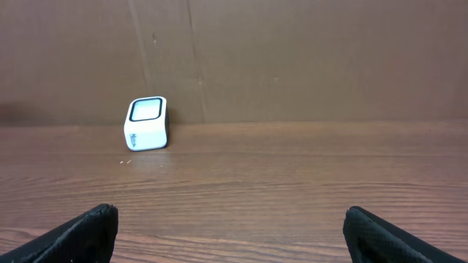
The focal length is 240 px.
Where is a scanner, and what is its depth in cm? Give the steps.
Position in the image: (147, 122)
Endpoints: (124, 125), (167, 122)
Size in the image = sqrt((167 - 124)**2 + (125 - 122)**2) = 43 px
Actual size ~ 9.4 cm
Distance = focal length * actual size / size in the image = 240 * 9.4 / 43 = 52.5 cm
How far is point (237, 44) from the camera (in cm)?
55.5
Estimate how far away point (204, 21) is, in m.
0.543
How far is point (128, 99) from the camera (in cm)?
66.0
